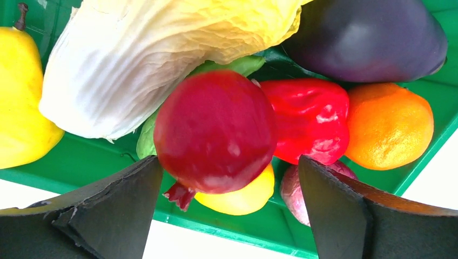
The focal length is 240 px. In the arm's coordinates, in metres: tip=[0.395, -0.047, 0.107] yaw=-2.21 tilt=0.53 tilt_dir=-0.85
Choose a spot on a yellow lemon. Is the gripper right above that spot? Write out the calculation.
Yellow lemon: at (243, 197)
Going straight down, the gripper lands at: (226, 161)
Offset right in the image ≈ 0.017 m
Offset up in the image ≈ -0.050 m
Image right, in the arm's axes = (cos(yaw), sin(yaw)) = (cos(-2.21), sin(-2.21)) = (-0.597, -0.803)
Image up, in the arm's axes = (-sin(yaw), cos(yaw)) = (0.803, -0.597)
Move = offset right × image right + offset up × image up = 0.017 × (-0.597, -0.803) + (-0.050) × (0.803, -0.597) = (-0.050, 0.016) m
Goal = tip + move = (0.395, -0.047) + (-0.050, 0.016) = (0.345, -0.031) m
Distance to move = √((-0.050)² + 0.016²) = 0.052 m
Lined up (within 0.02 m)? 0.052 ≥ 0.02, so no
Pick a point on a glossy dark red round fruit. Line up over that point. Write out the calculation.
Glossy dark red round fruit: at (216, 129)
Going straight down, the gripper lands at: (226, 161)
Offset right in the image ≈ -0.007 m
Offset up in the image ≈ 0.030 m
Image right, in the arm's axes = (cos(yaw), sin(yaw)) = (cos(-2.21), sin(-2.21)) = (-0.597, -0.803)
Image up, in the arm's axes = (-sin(yaw), cos(yaw)) = (0.803, -0.597)
Move = offset right × image right + offset up × image up = -0.007 × (-0.597, -0.803) + 0.030 × (0.803, -0.597) = (0.028, -0.012) m
Goal = tip + move = (0.395, -0.047) + (0.028, -0.012) = (0.423, -0.059) m
Distance to move = √(0.028² + (-0.012)²) = 0.030 m
Lined up before moving (within 0.02 m)? 0.030 ≥ 0.02, so no
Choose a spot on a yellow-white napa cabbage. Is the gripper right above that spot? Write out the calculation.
Yellow-white napa cabbage: at (151, 54)
Going straight down, the gripper lands at: (226, 161)
Offset right in the image ≈ -0.041 m
Offset up in the image ≈ 0.065 m
Image right, in the arm's axes = (cos(yaw), sin(yaw)) = (cos(-2.21), sin(-2.21)) = (-0.597, -0.803)
Image up, in the arm's axes = (-sin(yaw), cos(yaw)) = (0.803, -0.597)
Move = offset right × image right + offset up × image up = -0.041 × (-0.597, -0.803) + 0.065 × (0.803, -0.597) = (0.077, -0.006) m
Goal = tip + move = (0.395, -0.047) + (0.077, -0.006) = (0.472, -0.053) m
Distance to move = √(0.077² + (-0.006)²) = 0.077 m
Lined up (within 0.02 m)? 0.077 ≥ 0.02, so no
